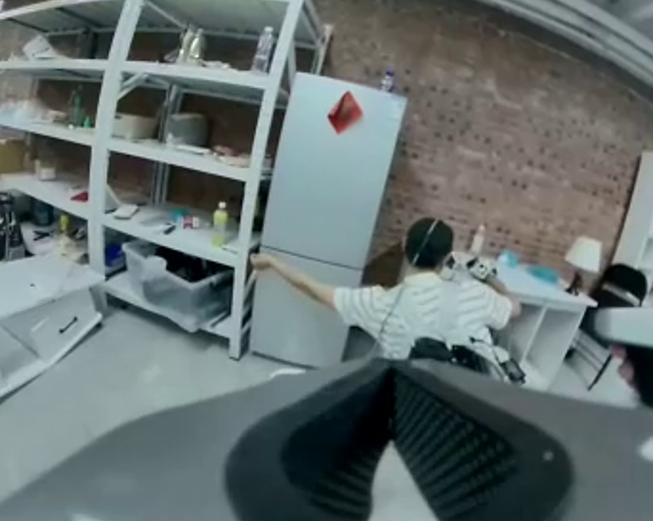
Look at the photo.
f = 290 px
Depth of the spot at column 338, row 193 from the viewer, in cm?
approximately 132.8 centimeters

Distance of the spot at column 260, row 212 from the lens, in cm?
approximately 192.7 centimeters

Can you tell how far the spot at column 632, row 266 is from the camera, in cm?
approximately 151.3 centimeters

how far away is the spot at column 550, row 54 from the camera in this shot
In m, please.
approximately 1.379 meters

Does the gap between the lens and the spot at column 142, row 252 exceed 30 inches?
yes

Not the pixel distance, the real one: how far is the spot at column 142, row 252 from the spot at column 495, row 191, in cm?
approximately 233.5 centimeters

